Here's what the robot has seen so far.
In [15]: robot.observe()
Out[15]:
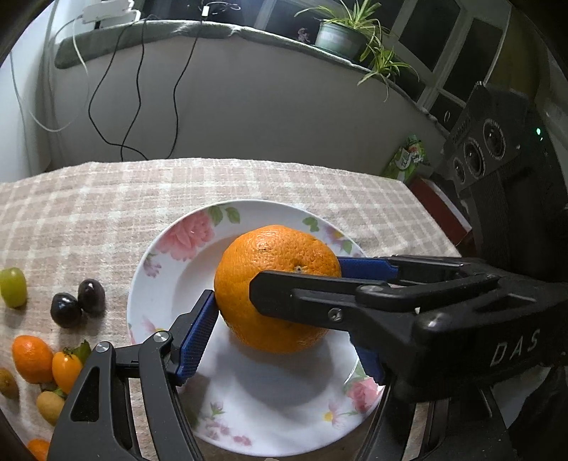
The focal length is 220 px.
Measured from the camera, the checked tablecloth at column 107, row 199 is 6.5 inches away.
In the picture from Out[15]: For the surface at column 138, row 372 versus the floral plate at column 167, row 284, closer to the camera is the surface at column 138, row 372.
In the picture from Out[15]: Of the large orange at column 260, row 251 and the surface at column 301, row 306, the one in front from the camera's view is the surface at column 301, row 306.
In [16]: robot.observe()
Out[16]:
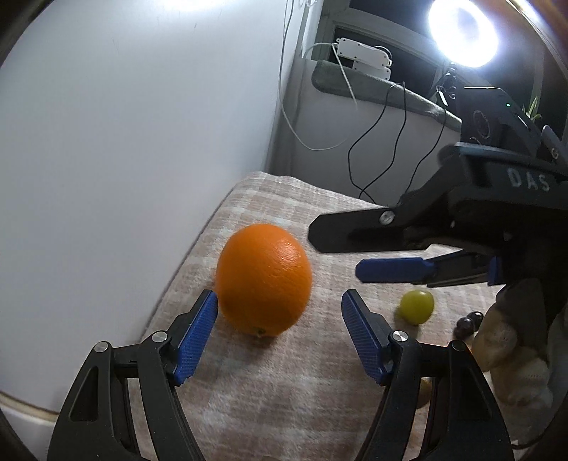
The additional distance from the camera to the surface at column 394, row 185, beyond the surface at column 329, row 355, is 15.2 inches.
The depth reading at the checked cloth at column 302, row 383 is 4.6 inches.
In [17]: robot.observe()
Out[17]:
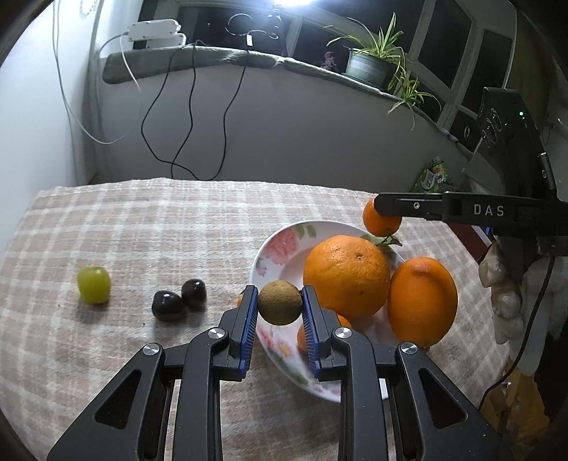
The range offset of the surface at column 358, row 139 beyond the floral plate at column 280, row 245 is 15.9 inches.
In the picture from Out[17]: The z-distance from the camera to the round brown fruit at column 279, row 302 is 4.2 inches.
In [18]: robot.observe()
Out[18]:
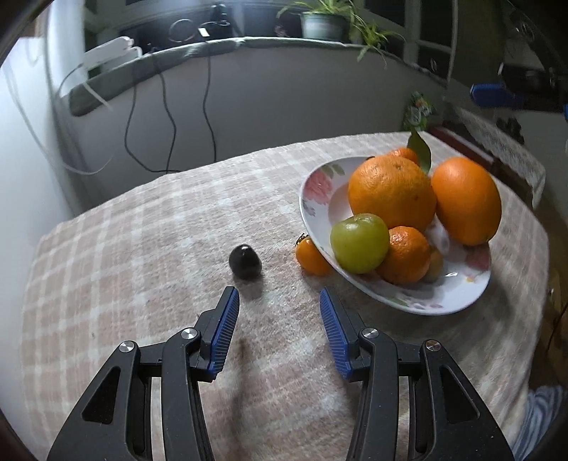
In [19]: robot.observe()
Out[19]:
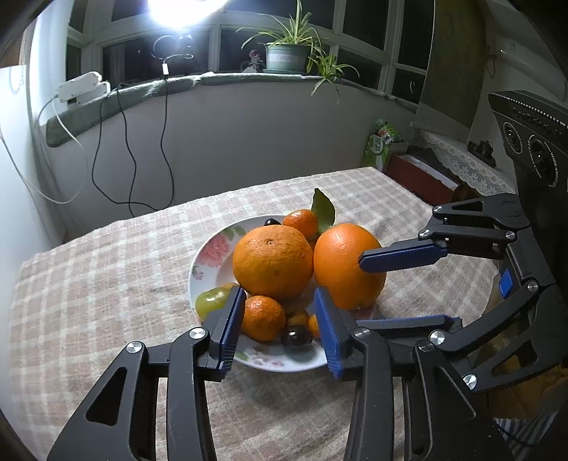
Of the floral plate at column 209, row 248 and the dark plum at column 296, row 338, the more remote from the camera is the floral plate.
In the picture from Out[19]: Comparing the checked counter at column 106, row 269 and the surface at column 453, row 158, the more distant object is the surface at column 453, row 158.
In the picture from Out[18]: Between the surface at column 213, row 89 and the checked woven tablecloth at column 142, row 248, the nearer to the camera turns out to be the checked woven tablecloth at column 142, row 248.
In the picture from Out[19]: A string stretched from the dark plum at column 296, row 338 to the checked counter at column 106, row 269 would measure 9.5 inches.
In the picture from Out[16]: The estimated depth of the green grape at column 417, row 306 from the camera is 6.0 inches.
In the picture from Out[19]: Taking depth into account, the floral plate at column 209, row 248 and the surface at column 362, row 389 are 7.6 inches apart.
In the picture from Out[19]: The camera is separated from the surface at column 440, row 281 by 9.3 inches.
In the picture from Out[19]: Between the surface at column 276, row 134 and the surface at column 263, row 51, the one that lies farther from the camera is the surface at column 263, row 51.
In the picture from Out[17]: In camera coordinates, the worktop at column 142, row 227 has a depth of 7.9 inches.
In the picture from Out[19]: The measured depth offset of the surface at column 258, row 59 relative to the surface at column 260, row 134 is 14.2 inches.
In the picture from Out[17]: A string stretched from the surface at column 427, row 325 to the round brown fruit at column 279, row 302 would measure 4.3 inches.
